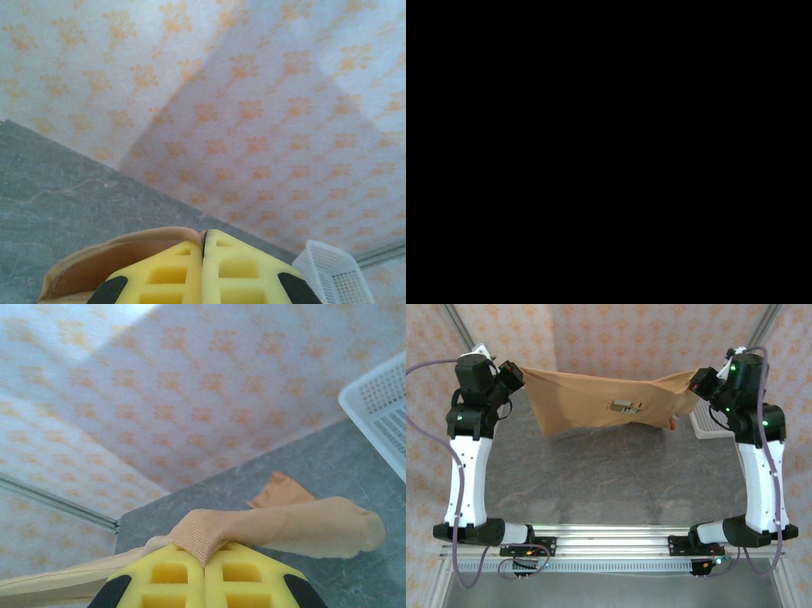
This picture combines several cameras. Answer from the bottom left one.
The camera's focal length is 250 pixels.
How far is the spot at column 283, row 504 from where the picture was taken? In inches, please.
About 23.4 inches
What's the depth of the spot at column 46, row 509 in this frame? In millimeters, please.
About 853 millimeters
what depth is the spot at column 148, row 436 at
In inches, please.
About 26.3 inches
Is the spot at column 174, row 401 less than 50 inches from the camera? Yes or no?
Yes
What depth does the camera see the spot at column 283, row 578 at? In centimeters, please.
About 6.2 centimeters
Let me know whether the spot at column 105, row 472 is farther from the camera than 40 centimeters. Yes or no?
Yes
